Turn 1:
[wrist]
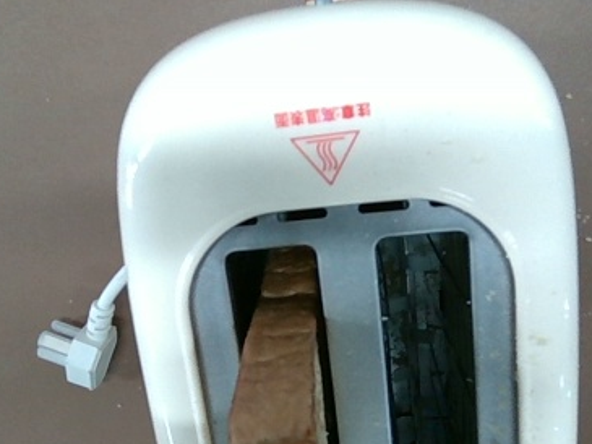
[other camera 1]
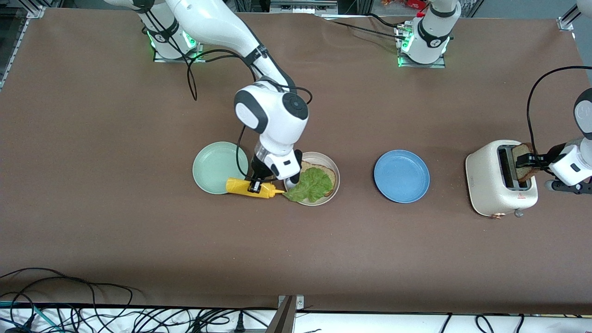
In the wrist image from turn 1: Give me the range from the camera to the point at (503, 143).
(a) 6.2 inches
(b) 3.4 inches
a

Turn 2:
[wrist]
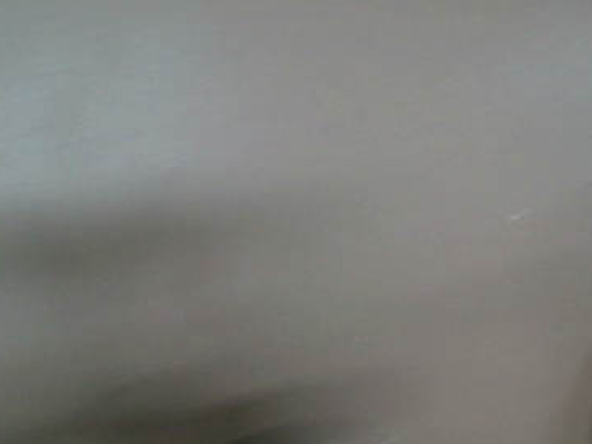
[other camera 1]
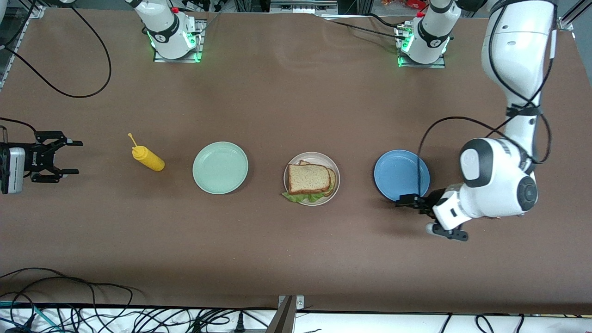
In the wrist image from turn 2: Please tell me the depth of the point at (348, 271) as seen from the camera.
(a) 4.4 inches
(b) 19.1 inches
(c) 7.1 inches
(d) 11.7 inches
d

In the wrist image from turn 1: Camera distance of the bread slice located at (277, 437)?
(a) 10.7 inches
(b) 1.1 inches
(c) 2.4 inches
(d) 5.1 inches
d

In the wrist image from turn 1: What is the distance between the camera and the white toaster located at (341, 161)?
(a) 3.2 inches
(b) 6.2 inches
b

